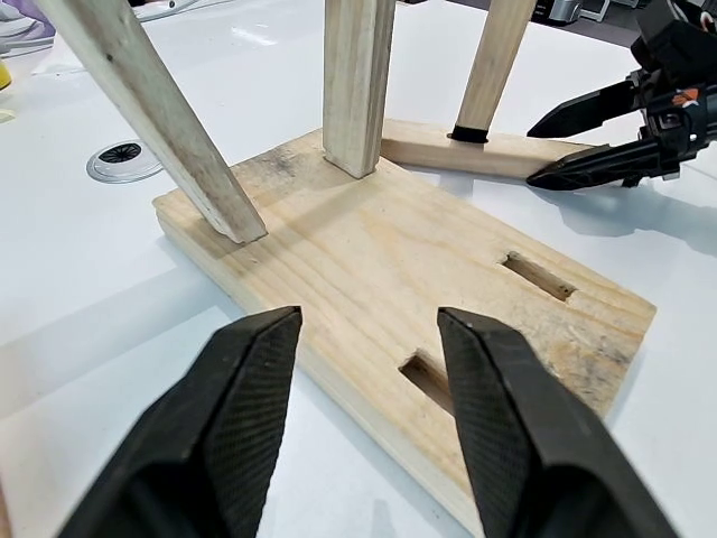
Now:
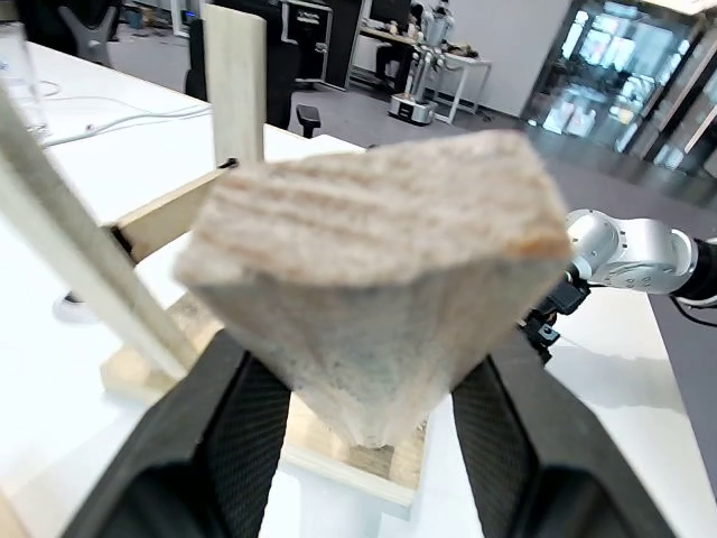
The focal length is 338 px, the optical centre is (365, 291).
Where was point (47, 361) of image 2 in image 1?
[73, 218]
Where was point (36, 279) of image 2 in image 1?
[87, 138]
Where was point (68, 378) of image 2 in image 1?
[89, 237]
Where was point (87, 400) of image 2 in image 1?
[102, 263]
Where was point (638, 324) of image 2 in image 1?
out of view
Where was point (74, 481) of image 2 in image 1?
[60, 353]
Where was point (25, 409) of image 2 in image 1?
[34, 265]
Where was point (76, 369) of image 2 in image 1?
[100, 228]
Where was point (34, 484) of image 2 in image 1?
[16, 350]
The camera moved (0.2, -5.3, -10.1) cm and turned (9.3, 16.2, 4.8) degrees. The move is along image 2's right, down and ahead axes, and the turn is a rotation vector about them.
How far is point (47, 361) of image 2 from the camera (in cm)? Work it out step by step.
Same point in image 1: (73, 218)
Lens distortion: small
With the camera's turn undone = (73, 218) rotated by (-9.3, -16.2, -4.8) degrees = (-151, 296)
Shift in x = -151 - 47 = -198 px
Pixels from centre = -151 - 365 = -516 px
Depth = (focal length · move right - pixels from centre · move ahead) / shift = (338 · 0.2 - (-516) · (-10.1)) / (-198) = (67.6 - 5211.6) / (-198) = -5144 / (-198) = 26.0 cm
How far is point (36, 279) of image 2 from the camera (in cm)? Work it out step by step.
Same point in image 1: (87, 138)
Lens distortion: small
With the camera's turn undone = (87, 138) rotated by (-9.3, -16.2, -4.8) degrees = (-114, 193)
Shift in x = -114 - 36 = -150 px
Pixels from centre = -114 - 365 = -479 px
Depth = (focal length · move right - pixels from centre · move ahead) / shift = (338 · 0.2 - (-479) · (-10.1)) / (-150) = (67.6 - 4837.9) / (-150) = -4770.3 / (-150) = 31.8 cm
